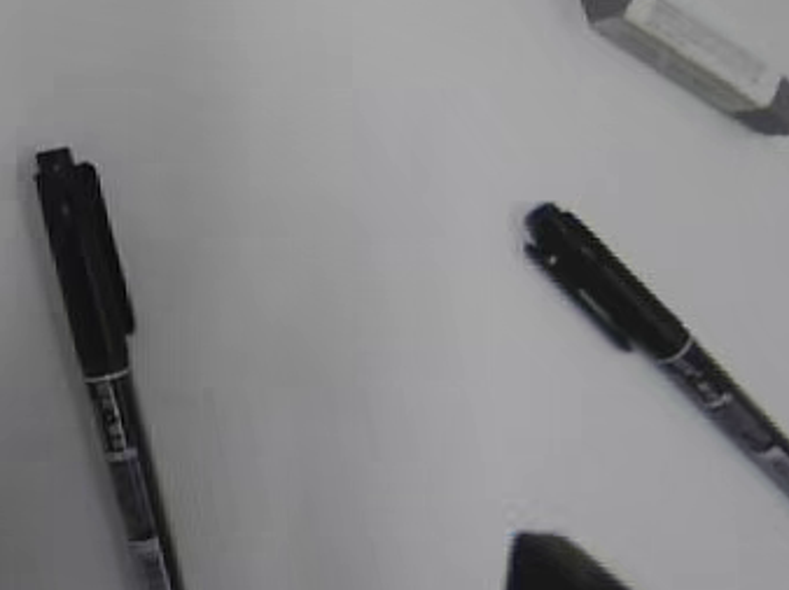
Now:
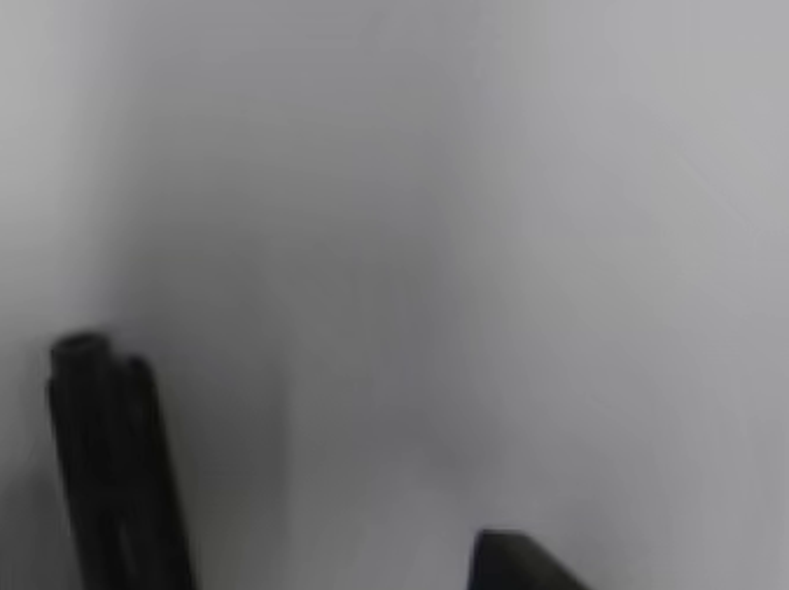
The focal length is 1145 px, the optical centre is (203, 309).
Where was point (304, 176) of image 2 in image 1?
[175, 54]
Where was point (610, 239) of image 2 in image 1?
[350, 90]
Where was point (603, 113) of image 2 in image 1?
[338, 18]
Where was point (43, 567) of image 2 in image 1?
[37, 296]
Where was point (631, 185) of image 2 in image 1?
[358, 59]
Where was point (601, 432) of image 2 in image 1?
[359, 207]
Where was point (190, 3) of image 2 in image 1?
out of view
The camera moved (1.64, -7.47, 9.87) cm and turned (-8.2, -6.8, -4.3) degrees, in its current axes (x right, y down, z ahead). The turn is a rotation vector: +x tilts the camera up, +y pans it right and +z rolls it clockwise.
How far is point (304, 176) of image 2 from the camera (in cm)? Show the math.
Match in image 1: (175, 54)
Lens distortion: small
With the camera's turn undone = (175, 54) rotated by (8.2, 6.8, 4.3) degrees = (340, -123)
Parallax in y = -123 - 176 = -299 px
Pixels from centre = -123 - 309 = -432 px
Depth = (focal length * move down - pixels from centre * move ahead) / parallax = (1145 * (-7.47) - (-432) * 9.87) / (-299) = (-8553.15 - (-4263.84)) / (-299) = -4289.31 / (-299) = 14.3 cm
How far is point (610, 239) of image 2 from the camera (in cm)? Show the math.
Match in image 1: (350, 90)
Lens distortion: small
With the camera's turn undone = (350, 90) rotated by (8.2, 6.8, 4.3) degrees = (523, -76)
Parallax in y = -76 - 239 = -315 px
Pixels from centre = -76 - 309 = -385 px
Depth = (focal length * move down - pixels from centre * move ahead) / parallax = (1145 * (-7.47) - (-385) * 9.87) / (-315) = (-8553.15 - (-3799.95)) / (-315) = -4753.2 / (-315) = 15.1 cm
